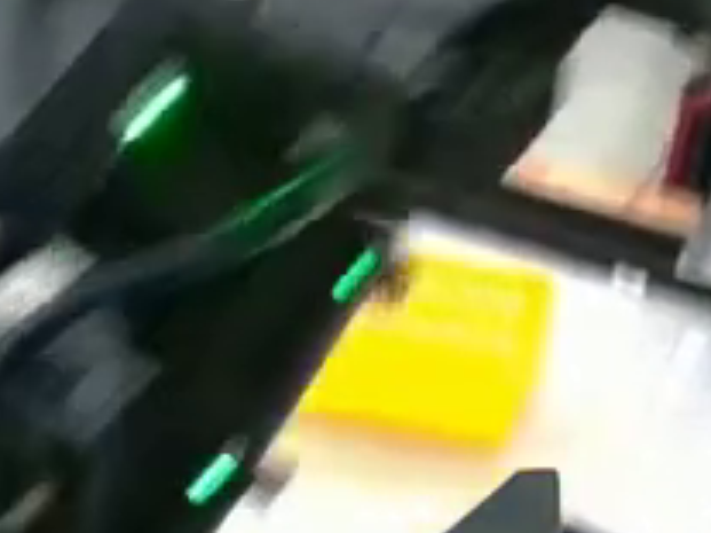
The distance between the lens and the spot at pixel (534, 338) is 24 in.
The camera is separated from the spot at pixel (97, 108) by 8 in.
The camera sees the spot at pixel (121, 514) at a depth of 10 in.
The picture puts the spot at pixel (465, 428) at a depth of 23 in.
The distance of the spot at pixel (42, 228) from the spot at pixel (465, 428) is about 15 in.
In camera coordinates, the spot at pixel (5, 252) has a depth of 9 in.
